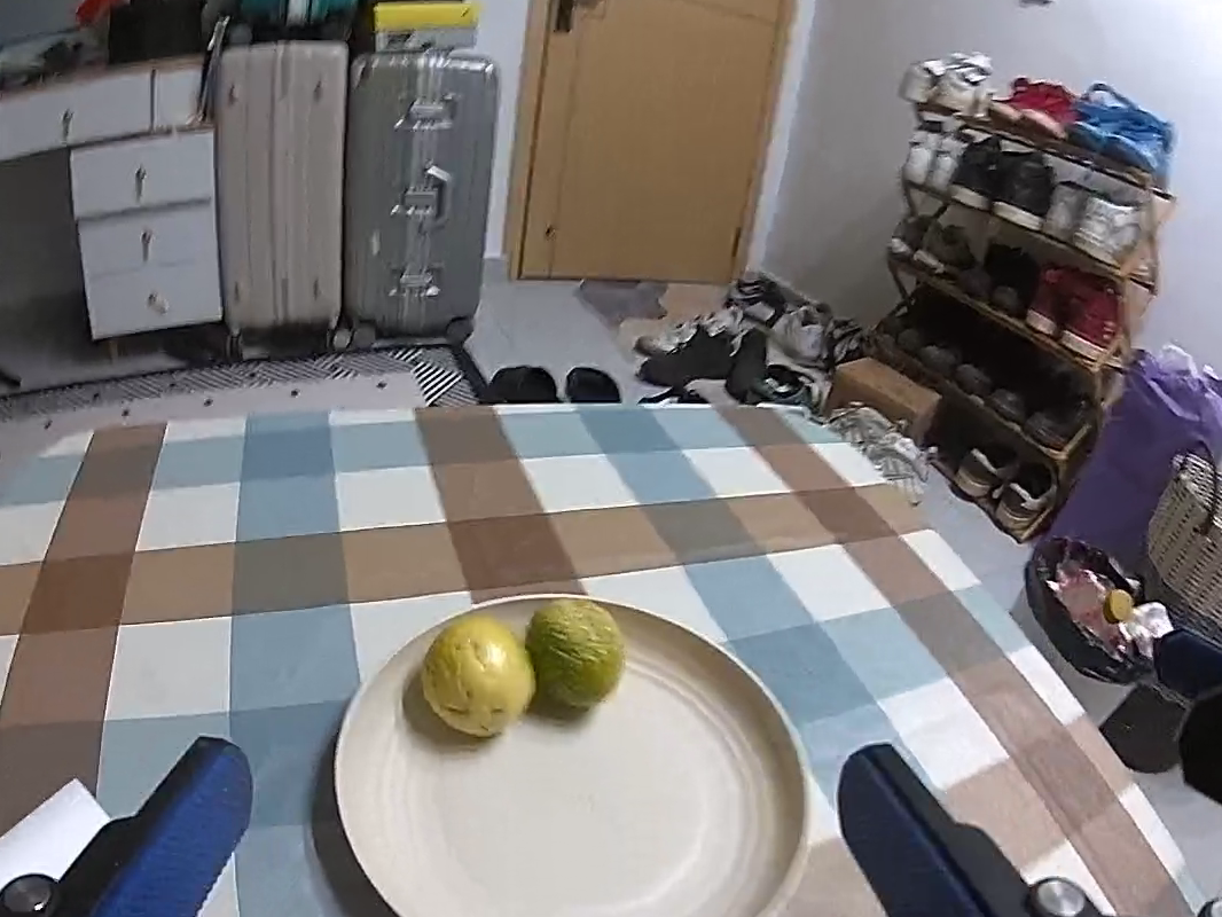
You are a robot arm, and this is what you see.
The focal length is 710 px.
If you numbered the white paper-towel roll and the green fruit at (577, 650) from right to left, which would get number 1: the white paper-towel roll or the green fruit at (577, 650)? The green fruit.
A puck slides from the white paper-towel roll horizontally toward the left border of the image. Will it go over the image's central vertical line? No.
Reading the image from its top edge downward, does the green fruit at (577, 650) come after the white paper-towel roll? No.
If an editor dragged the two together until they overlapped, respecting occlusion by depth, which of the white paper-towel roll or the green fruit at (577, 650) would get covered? The green fruit.
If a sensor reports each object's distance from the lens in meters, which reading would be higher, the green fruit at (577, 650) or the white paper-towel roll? The green fruit.
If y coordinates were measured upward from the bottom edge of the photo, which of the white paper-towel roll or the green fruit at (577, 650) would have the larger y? The green fruit.
